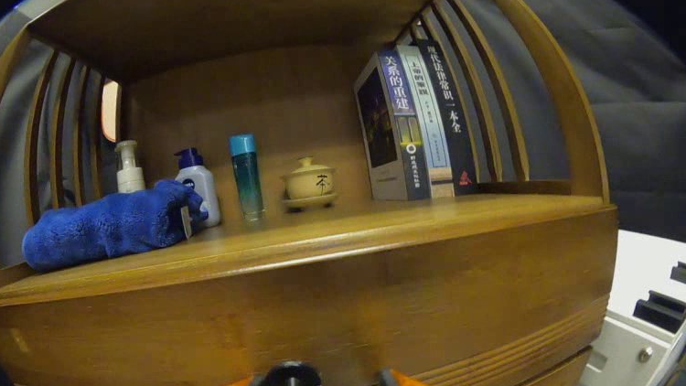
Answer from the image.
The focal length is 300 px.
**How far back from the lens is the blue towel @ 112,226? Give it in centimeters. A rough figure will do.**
19 cm

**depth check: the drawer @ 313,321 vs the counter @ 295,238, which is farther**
the counter

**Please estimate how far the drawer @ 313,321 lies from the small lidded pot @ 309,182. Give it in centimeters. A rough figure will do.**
31 cm

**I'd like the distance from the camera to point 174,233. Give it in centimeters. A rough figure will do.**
23 cm

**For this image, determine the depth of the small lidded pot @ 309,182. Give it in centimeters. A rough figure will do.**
43 cm

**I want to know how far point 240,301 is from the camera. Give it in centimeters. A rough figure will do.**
13 cm

